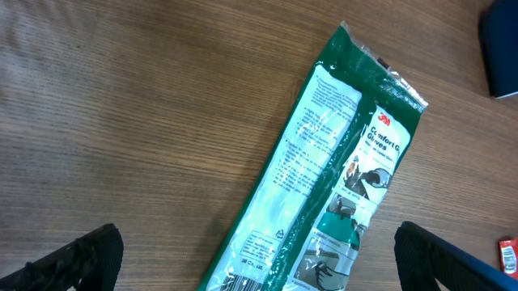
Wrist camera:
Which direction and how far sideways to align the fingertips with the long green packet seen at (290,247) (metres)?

Close to 0.027 metres to the right.

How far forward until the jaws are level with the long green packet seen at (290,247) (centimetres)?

9.4 centimetres.

